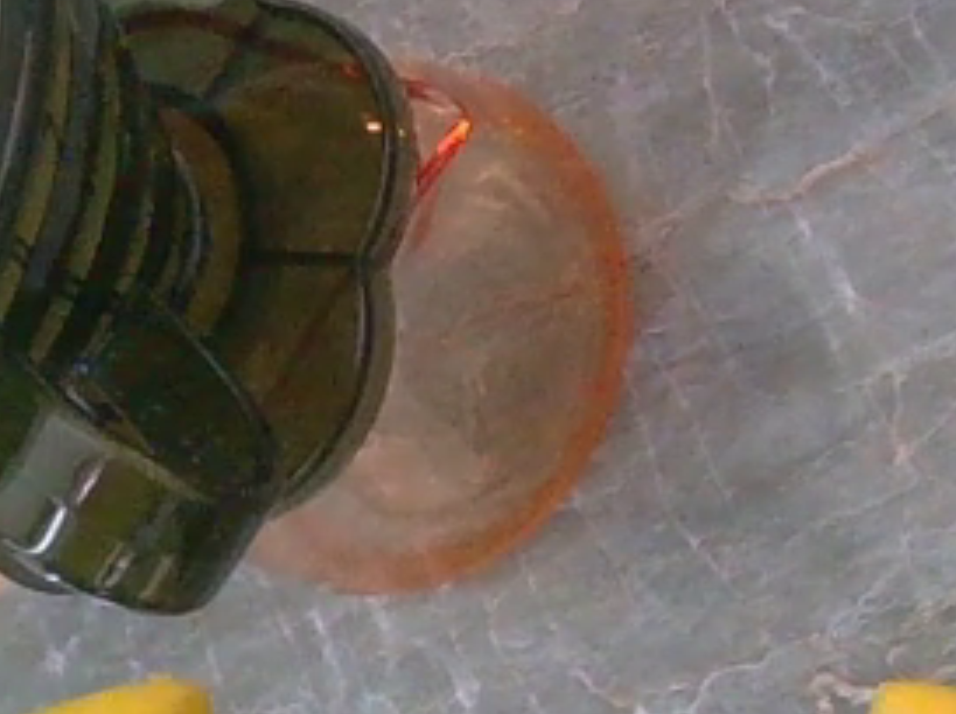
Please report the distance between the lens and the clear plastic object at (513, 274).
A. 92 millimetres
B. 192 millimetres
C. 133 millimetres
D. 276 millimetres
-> D
